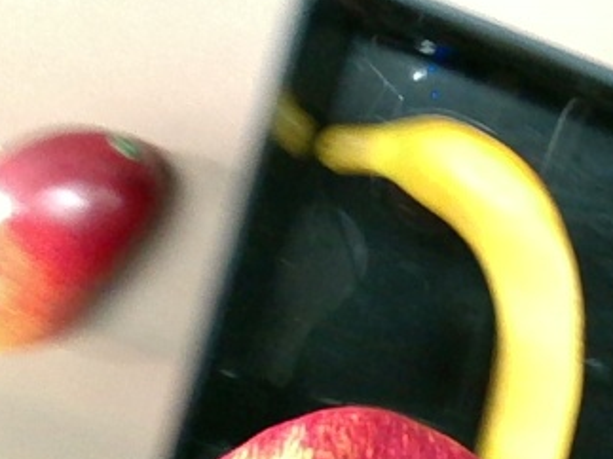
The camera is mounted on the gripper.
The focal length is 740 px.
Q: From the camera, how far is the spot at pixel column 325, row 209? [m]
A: 0.33
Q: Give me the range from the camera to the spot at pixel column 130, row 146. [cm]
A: 31
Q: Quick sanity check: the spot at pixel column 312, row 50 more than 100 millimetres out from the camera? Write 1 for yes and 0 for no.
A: 1
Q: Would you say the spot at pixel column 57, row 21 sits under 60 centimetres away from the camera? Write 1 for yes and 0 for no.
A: 1
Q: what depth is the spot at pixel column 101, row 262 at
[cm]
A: 31
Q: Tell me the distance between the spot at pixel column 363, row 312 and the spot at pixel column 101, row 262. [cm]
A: 11
